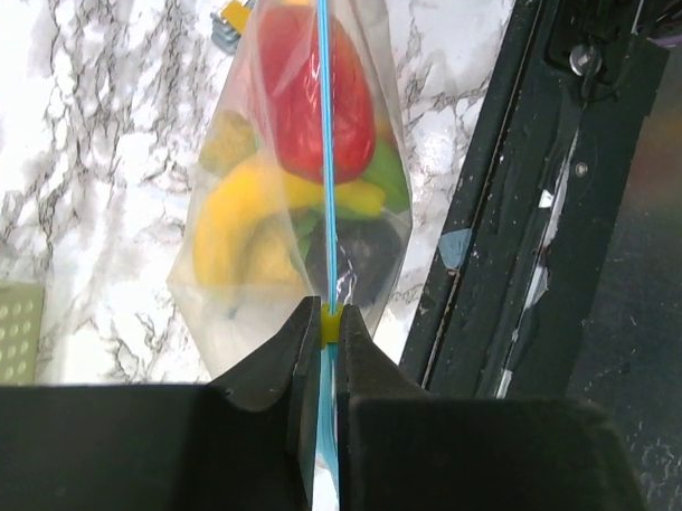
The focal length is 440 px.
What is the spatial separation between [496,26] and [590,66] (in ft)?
0.303

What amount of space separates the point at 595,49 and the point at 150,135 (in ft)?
1.291

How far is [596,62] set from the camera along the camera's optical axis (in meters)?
0.388

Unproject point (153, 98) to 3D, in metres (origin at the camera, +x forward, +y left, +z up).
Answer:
(0.353, 0.151, 0.126)

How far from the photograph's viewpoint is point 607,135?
394 millimetres

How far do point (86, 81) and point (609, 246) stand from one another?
1.535ft

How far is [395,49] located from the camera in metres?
0.376

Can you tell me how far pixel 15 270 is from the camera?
33.9 cm

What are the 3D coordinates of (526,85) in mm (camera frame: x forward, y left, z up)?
(389, -166, 152)

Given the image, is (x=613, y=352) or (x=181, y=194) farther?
(x=613, y=352)

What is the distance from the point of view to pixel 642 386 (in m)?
0.395

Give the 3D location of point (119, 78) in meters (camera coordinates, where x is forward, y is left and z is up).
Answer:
(0.350, 0.177, 0.141)

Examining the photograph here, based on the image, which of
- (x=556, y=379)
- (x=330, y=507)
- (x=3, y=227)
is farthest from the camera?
(x=556, y=379)

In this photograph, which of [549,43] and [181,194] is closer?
[181,194]

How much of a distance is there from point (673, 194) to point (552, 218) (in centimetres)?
12.5

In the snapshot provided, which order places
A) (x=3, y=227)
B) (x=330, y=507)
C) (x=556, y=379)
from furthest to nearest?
(x=556, y=379)
(x=3, y=227)
(x=330, y=507)

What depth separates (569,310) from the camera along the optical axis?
38.8cm

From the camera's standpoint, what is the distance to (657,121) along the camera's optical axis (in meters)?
0.400

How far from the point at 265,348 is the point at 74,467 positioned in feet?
0.230

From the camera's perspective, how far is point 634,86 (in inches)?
15.67

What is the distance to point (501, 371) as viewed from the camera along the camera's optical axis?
0.381 metres

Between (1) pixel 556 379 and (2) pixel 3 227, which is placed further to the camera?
(1) pixel 556 379

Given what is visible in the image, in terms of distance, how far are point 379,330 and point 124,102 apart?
278 mm
